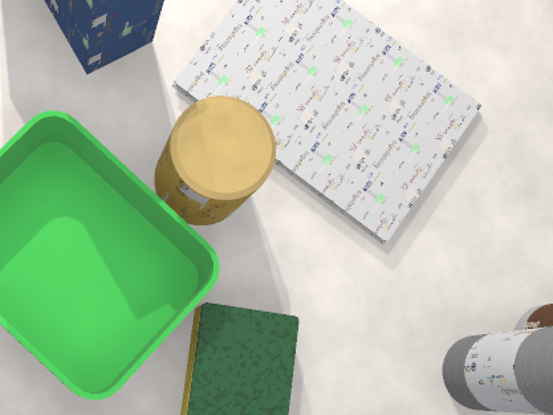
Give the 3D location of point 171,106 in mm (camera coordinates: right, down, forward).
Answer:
(-85, -82, 725)

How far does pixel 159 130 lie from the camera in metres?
0.72

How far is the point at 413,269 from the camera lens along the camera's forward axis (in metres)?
0.75

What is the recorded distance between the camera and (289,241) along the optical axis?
28.63 inches

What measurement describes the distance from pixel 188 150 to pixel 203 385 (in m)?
0.17

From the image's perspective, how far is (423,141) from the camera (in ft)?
2.50

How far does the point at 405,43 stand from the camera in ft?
2.58

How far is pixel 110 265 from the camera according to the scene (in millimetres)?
685

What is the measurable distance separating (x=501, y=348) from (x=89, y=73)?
1.236ft

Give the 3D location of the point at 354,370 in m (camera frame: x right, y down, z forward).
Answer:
(0.062, 0.130, 0.719)

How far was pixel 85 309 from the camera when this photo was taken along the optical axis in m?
0.67

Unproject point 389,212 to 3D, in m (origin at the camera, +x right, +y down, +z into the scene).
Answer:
(0.090, 0.005, 0.741)

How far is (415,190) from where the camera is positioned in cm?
75.1

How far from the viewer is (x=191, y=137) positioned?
2.000 feet
